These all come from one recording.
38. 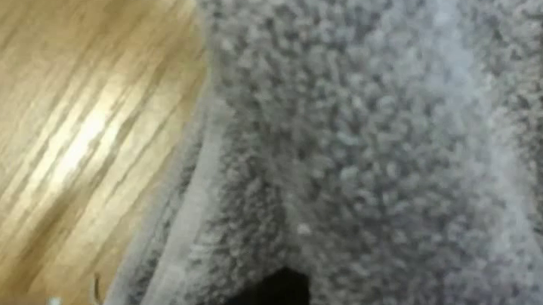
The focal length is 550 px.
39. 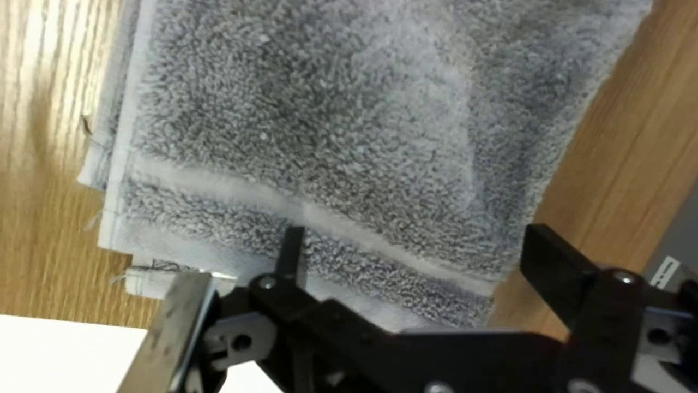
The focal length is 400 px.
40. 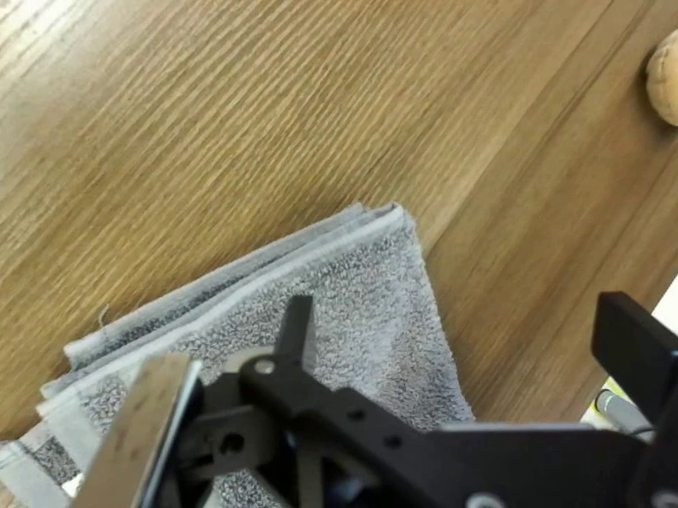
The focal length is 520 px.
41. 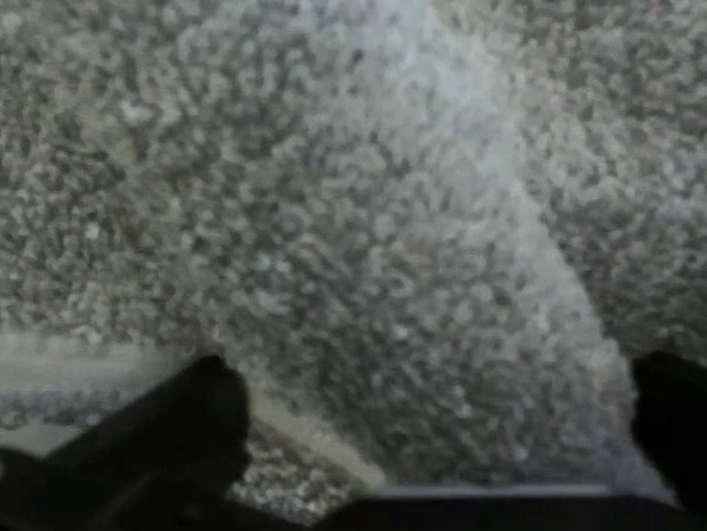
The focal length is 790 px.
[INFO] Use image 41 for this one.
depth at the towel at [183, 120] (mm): 116
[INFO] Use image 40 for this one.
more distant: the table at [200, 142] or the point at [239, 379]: table at [200, 142]
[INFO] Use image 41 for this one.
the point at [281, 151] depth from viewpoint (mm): 116
